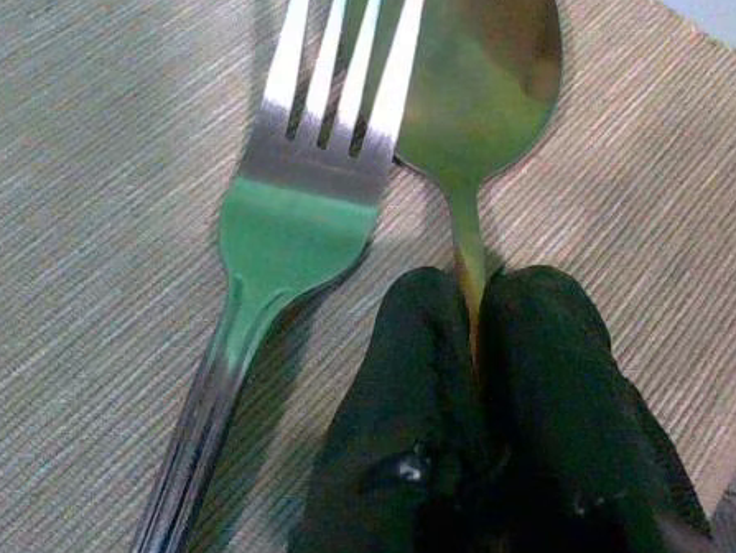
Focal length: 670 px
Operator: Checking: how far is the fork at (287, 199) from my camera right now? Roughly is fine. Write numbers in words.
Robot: Four inches
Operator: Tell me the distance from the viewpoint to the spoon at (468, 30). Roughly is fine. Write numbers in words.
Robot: Five inches
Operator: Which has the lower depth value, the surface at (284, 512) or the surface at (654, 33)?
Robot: The surface at (284, 512)
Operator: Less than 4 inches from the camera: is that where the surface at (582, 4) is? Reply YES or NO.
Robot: NO
